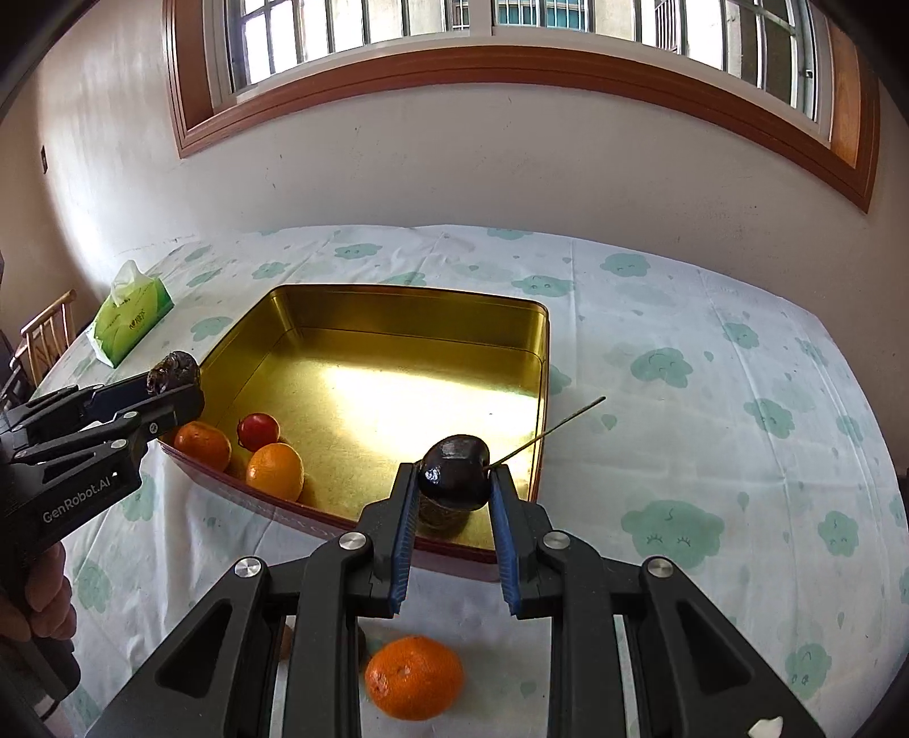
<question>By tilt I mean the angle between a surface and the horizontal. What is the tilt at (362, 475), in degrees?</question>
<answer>0</answer>
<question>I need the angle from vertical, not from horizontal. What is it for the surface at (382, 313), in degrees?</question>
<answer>2</answer>
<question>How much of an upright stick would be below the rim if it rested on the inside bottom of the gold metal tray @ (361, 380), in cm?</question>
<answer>4.5</answer>
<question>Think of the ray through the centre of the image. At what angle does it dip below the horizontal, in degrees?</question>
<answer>44</answer>
